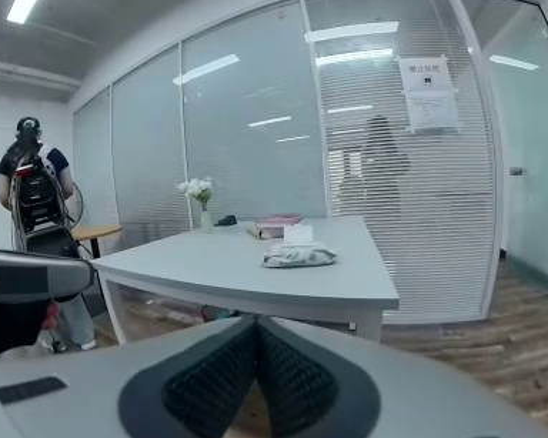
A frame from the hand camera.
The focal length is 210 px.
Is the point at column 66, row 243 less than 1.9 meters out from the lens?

yes

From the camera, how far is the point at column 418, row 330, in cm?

Looks like 122.1 centimeters.

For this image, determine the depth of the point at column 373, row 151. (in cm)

I'd estimate 123.3 centimeters.

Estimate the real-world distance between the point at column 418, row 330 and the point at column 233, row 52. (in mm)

I'd say 2418 millimeters.

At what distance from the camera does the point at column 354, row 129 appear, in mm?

It's roughly 1245 millimeters from the lens.

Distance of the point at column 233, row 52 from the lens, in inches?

About 55.3 inches.

